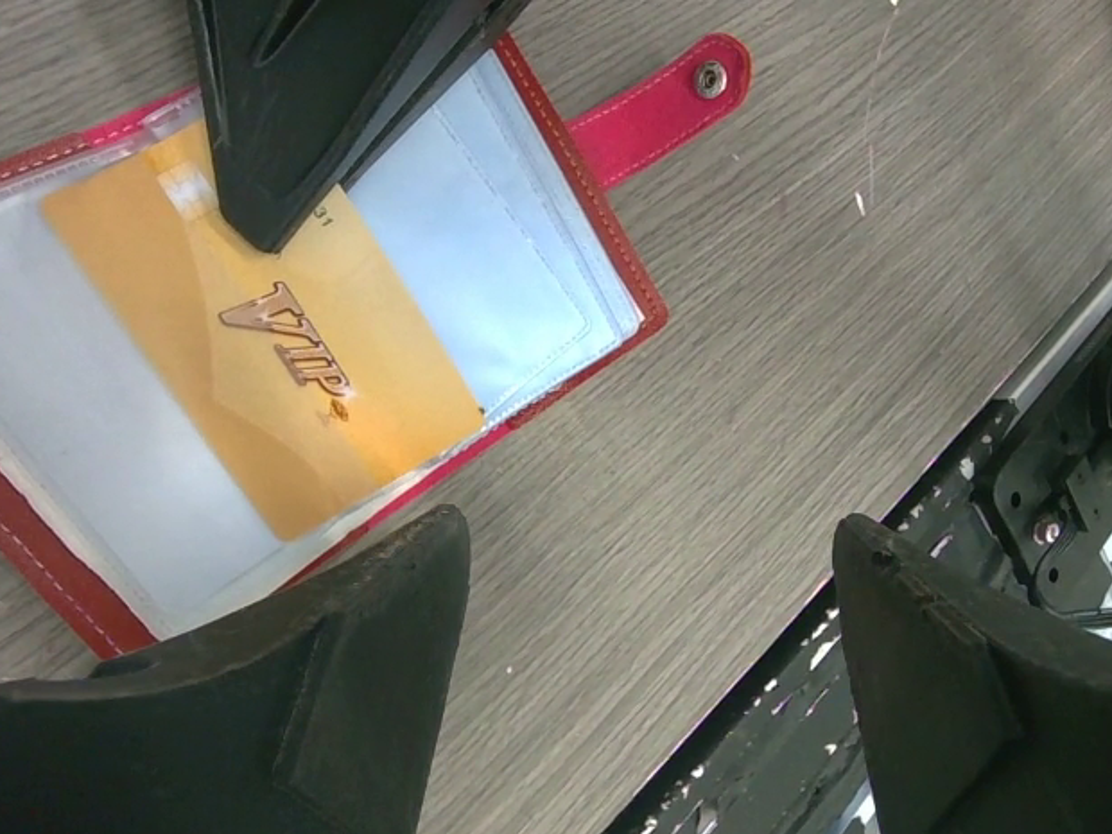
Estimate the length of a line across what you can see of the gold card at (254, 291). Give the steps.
True size ≈ 8.5 cm
Edge pixels: (153, 145), (387, 483)
Size in the image = sqrt((387 - 153)^2 + (483 - 145)^2) = 411 px
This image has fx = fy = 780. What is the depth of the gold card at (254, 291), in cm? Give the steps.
Distance = focal length * true size / size in the image = 780 * 8.5 / 411 = 16.1 cm
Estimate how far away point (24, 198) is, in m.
0.152
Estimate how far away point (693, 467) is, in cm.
23.8
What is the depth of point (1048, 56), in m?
0.328
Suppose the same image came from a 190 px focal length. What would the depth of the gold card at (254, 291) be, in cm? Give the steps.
Distance = focal length * true size / size in the image = 190 * 8.5 / 411 = 3.9 cm
